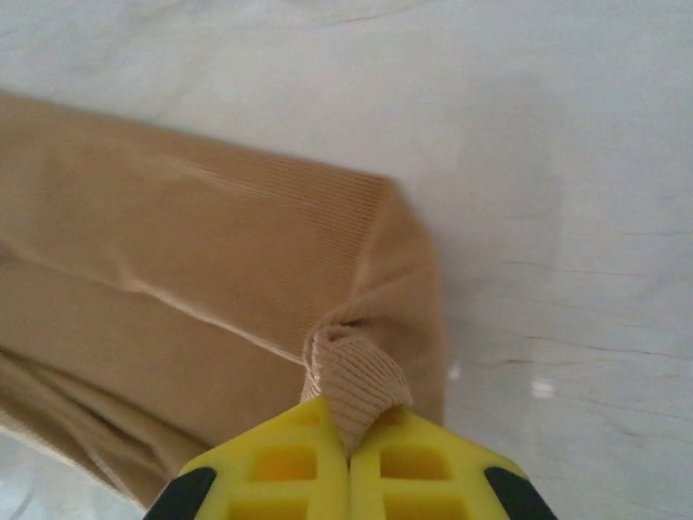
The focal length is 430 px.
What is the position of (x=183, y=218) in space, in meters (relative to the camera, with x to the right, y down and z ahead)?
(-0.066, -0.018, 0.177)

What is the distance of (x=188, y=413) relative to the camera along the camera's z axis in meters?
0.202

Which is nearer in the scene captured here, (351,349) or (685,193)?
(351,349)

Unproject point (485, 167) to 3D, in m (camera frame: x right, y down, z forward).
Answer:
(0.047, -0.031, 0.139)

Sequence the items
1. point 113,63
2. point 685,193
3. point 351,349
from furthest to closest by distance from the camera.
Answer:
point 113,63 > point 685,193 > point 351,349

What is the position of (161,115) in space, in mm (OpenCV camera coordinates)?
(-72, -59, 169)

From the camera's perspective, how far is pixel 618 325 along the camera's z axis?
14.2 cm

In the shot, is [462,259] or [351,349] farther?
[462,259]

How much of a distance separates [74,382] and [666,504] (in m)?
0.267

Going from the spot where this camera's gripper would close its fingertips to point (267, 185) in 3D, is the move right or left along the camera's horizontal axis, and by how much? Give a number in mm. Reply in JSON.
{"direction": "left", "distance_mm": 29}

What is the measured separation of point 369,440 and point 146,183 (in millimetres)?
152

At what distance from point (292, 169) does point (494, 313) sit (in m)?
0.090

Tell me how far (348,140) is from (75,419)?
20.0 centimetres

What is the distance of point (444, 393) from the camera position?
0.530 ft

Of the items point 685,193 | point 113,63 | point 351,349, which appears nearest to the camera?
point 351,349

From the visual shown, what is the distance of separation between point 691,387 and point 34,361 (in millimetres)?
293

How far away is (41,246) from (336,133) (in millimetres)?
155

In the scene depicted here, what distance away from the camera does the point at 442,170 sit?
0.143m

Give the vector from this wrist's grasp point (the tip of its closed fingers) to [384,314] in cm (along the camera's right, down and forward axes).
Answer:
(1.2, -1.8, 4.2)

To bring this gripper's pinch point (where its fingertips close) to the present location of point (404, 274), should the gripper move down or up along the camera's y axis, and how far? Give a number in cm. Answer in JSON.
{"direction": "up", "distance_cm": 3.1}

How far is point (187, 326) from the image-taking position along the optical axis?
7.65 inches

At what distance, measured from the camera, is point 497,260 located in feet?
0.483

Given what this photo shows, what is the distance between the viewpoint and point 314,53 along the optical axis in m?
0.144

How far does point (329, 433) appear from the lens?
2.89 inches

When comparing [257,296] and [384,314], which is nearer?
[384,314]

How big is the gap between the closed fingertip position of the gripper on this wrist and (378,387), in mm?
17

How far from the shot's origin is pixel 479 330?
0.157 m
